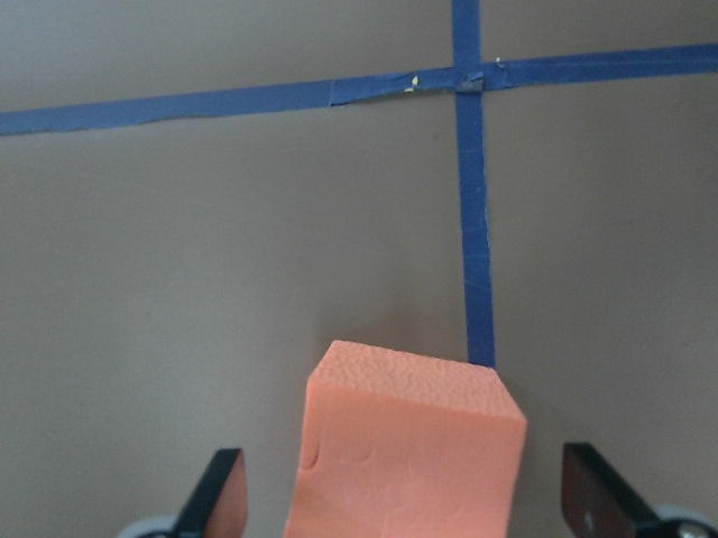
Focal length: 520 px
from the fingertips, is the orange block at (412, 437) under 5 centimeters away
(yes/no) yes
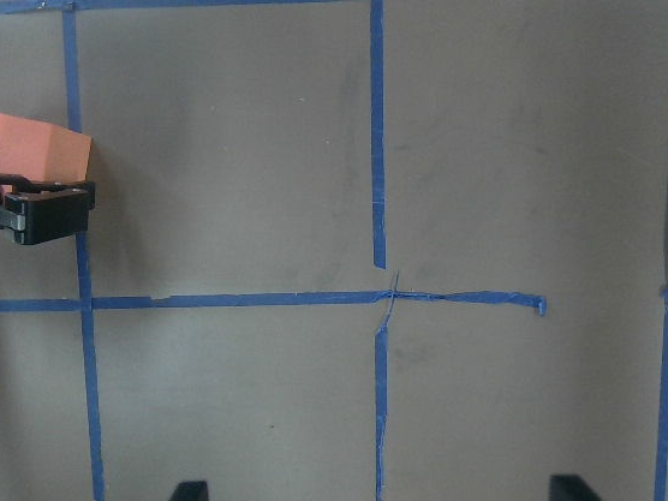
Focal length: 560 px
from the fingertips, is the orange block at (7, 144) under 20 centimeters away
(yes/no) no
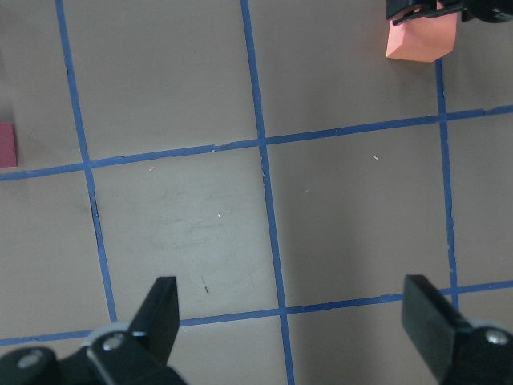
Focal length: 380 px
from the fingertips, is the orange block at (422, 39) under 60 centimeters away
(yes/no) yes
